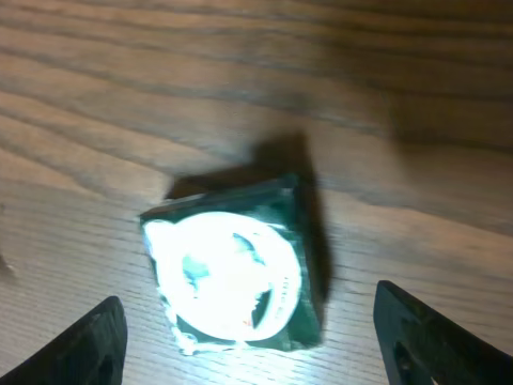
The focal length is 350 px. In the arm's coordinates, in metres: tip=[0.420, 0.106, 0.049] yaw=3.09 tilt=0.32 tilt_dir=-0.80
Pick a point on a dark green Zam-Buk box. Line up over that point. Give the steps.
Dark green Zam-Buk box: pixel (227, 239)
Spot straight below the gripper: (261, 267)
Error right in the picture ~ -0.012 m
Error up in the picture ~ 0.009 m
Picture right, in the arm's axes = (cos(yaw), sin(yaw)) = (cos(3.09), sin(3.09)) = (-0.999, 0.052)
Picture up, in the arm's axes = (-sin(yaw), cos(yaw)) = (-0.052, -0.999)
Move = error right * picture right + error up * picture up = -0.012 * (-0.999, 0.052) + 0.009 * (-0.052, -0.999) = (0.012, -0.010) m
New position = tip + move = (0.420, 0.106) + (0.012, -0.010) = (0.432, 0.096) m
Distance to move = sqrt(0.012**2 + (-0.010)**2) = 0.016 m
Lined up before moving (within 0.02 m)? 0.016 < 0.02, so yes
